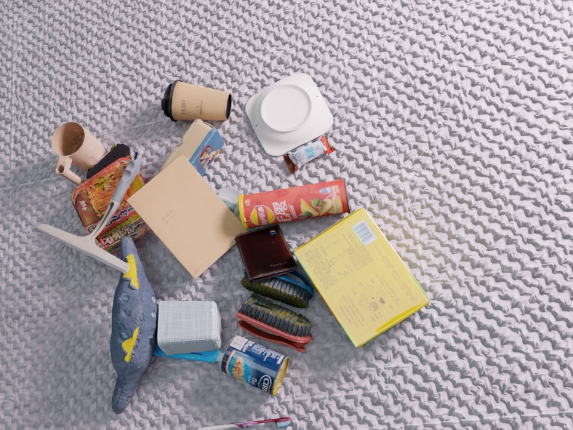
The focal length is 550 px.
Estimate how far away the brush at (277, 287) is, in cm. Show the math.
Opposite edges: (245, 272), (313, 296)
True size parallel to the image plane ≈ 14.0 cm
Size in pixels = √((313 − 245)² + (296 − 272)²) = 72 px
Depth = focal length × true size / size in pixels = 550 × 14.0 / 72 = 106.9 cm
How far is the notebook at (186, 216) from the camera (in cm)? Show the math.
Opposite edges: (155, 176), (223, 255)
True size parallel to the image plane ≈ 21.2 cm
Size in pixels = √((223 − 155)² + (255 − 176)²) = 104 px
Depth = focal length × true size / size in pixels = 550 × 21.2 / 104 = 112.1 cm
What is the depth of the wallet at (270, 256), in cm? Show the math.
Opposite edges: (257, 229), (274, 276)
True size parallel to the image plane ≈ 9.9 cm
Size in pixels = √((274 − 257)² + (276 − 229)²) = 50 px
Depth = focal length × true size / size in pixels = 550 × 9.9 / 50 = 108.9 cm
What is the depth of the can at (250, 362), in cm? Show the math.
Opposite edges: (225, 351), (284, 378)
True size parallel to the image plane ≈ 12.1 cm
Size in pixels = √((284 − 225)² + (378 − 351)²) = 65 px
Depth = focal length × true size / size in pixels = 550 × 12.1 / 65 = 102.4 cm
